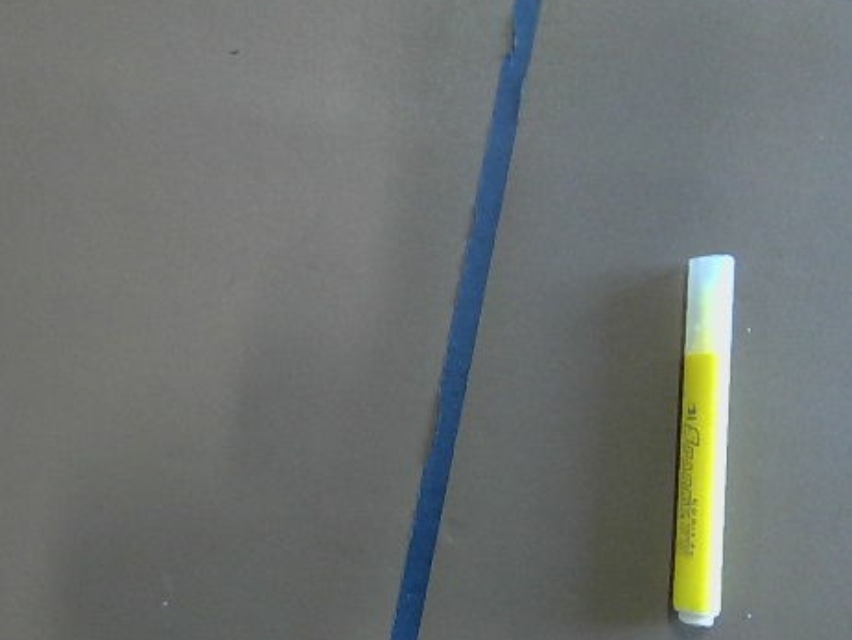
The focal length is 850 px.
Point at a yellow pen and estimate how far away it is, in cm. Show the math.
Position in the image: (701, 441)
Edge pixels: (695, 626), (708, 257)
Size in pixels = √((708 - 695)² + (626 - 257)²) = 369 px
Physical size ≈ 13.4 cm
Distance = focal length × physical size / size in pixels = 850 × 13.4 / 369 = 30.9 cm
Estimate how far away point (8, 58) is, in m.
0.351
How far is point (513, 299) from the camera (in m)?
0.328
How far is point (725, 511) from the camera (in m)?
0.318
